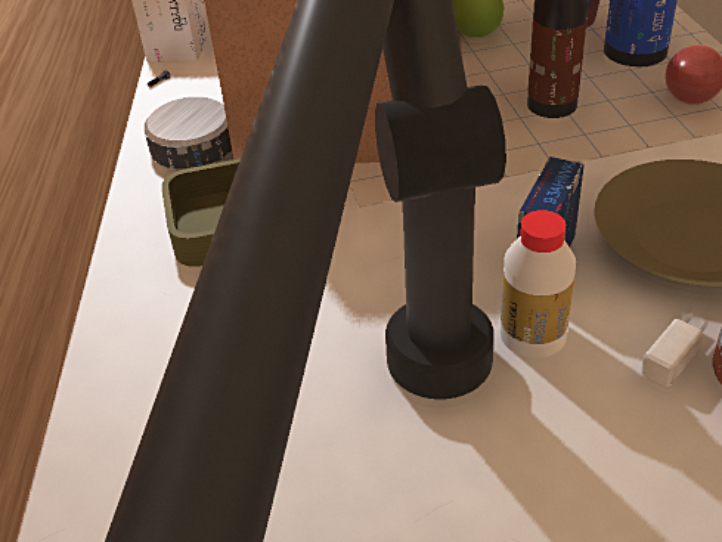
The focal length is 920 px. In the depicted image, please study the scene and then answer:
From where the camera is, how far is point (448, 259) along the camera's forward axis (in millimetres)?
588

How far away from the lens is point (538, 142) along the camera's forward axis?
884 mm

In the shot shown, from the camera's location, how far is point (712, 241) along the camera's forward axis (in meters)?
0.76

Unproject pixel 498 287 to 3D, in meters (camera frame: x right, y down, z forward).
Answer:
(0.111, 0.013, 0.742)

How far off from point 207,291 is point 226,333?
2.3 centimetres

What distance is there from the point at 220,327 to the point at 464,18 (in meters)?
0.78

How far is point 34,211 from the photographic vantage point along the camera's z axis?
1021 millimetres

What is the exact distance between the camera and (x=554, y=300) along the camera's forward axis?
64.5 centimetres

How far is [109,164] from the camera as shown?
1339mm

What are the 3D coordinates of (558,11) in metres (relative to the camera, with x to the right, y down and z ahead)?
(0.180, -0.236, 0.838)

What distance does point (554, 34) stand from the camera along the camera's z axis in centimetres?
85.4

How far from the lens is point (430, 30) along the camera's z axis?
0.53 metres

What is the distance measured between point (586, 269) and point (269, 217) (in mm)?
472

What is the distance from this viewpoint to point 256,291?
31.1cm

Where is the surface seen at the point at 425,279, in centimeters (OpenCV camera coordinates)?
(4.2, 0.6, 60.3)

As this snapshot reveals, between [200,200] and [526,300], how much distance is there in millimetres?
342
